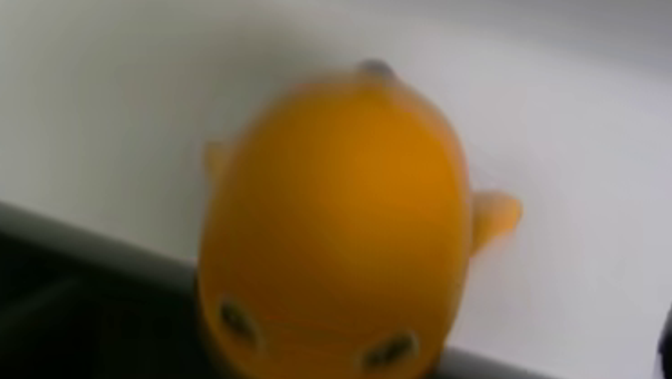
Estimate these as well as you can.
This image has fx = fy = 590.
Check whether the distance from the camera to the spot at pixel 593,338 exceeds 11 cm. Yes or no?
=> Yes
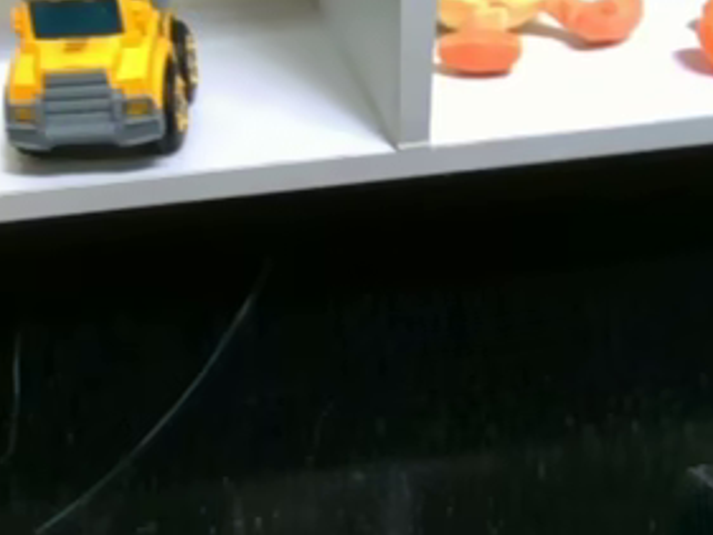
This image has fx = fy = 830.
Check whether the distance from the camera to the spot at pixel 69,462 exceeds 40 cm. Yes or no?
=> No
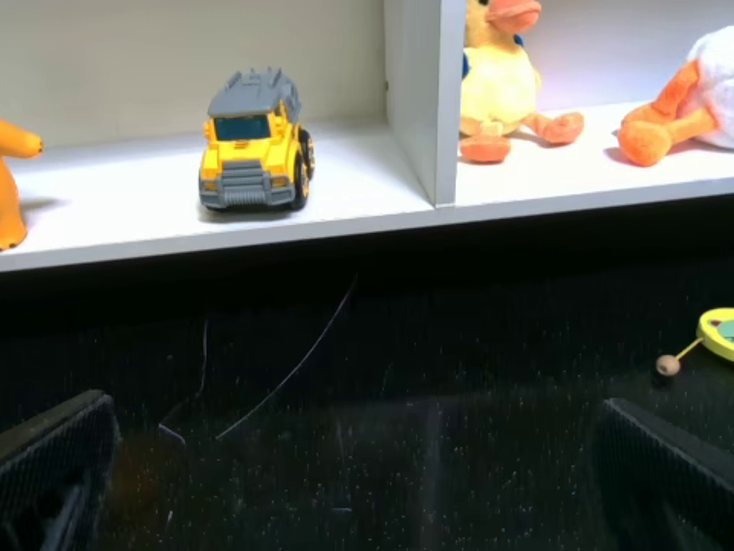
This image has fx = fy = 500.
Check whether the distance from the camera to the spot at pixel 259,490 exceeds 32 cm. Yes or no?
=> No
